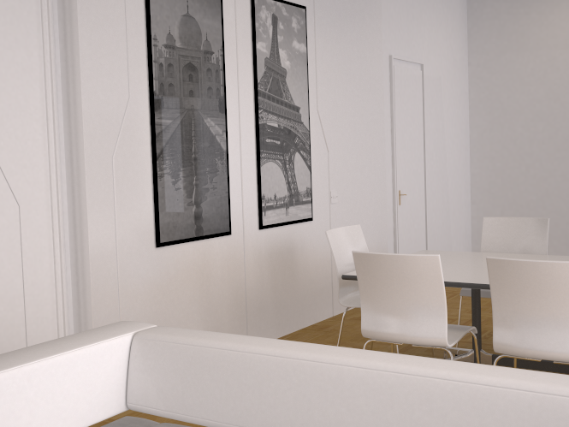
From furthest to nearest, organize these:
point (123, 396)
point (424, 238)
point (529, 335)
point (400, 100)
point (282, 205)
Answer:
point (424, 238), point (400, 100), point (282, 205), point (529, 335), point (123, 396)

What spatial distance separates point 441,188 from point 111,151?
222 inches

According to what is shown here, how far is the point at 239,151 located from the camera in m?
5.51

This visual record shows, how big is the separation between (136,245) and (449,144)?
581cm

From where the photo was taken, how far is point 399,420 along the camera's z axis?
1.99 m

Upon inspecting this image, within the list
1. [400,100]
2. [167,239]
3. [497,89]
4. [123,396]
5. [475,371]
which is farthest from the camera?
[497,89]

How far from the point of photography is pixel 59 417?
2295 mm

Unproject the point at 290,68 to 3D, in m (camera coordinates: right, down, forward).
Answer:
(0.05, -1.16, 6.05)

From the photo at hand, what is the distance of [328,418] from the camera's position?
211 centimetres

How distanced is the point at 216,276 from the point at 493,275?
229cm

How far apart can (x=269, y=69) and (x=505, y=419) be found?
432cm

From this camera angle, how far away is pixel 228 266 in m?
5.43

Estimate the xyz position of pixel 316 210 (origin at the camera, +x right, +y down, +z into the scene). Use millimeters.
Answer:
(269, -23, 6451)

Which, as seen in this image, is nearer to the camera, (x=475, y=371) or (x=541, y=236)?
(x=475, y=371)

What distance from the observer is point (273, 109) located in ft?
19.2

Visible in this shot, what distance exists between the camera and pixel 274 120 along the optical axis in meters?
5.86

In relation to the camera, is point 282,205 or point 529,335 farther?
point 282,205

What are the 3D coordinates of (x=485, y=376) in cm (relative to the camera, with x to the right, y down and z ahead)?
(50, 41, 191)

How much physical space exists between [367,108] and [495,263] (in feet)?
12.9

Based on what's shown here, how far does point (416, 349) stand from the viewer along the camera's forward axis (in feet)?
18.1

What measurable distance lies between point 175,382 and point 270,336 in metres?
3.52

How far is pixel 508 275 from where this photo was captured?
349 centimetres
